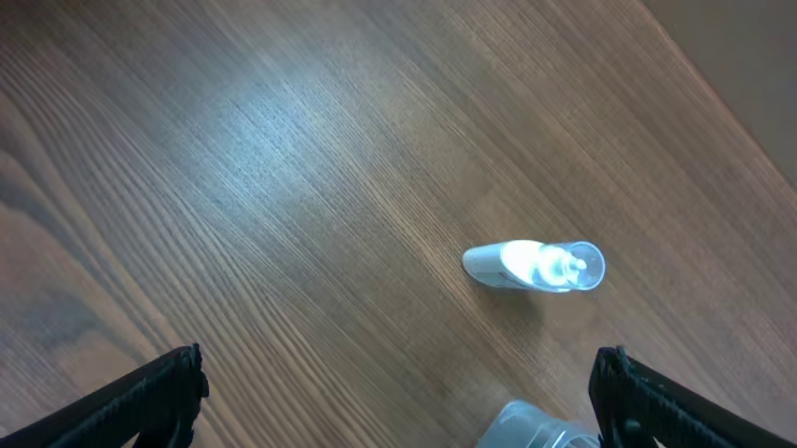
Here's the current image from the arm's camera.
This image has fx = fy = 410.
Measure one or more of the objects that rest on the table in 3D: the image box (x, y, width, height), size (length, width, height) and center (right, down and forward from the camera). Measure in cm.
1. white spray bottle: [463, 240, 142, 52], [5.5, 3.3, 13.1], [9.3, 3.4, 31.7] cm

